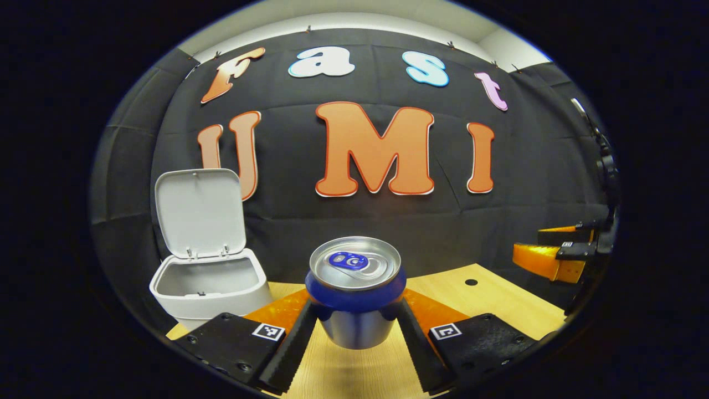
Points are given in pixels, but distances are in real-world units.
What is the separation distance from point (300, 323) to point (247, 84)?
0.83 metres

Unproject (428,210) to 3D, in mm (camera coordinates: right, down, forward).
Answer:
(259, 29, 577)

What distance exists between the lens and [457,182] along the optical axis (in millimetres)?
565

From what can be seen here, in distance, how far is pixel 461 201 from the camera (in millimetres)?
583

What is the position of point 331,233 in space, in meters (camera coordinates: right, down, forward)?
(-0.074, 0.112, 0.574)

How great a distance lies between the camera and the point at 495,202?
0.60 meters

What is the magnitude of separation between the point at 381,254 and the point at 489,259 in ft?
3.08

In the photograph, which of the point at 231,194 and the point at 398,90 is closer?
the point at 231,194

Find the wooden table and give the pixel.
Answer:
(498, 305)

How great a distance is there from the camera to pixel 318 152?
1.678 feet

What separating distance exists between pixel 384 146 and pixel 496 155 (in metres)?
0.52

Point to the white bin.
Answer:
(210, 282)

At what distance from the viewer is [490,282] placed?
0.51 metres

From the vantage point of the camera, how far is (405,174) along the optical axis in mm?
539

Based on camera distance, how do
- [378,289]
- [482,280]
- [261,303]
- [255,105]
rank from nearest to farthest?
[378,289], [261,303], [255,105], [482,280]

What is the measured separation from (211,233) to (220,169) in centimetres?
16.4

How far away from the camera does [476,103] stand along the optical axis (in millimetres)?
504

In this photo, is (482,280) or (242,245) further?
(482,280)

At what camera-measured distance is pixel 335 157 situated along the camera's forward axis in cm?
51.4
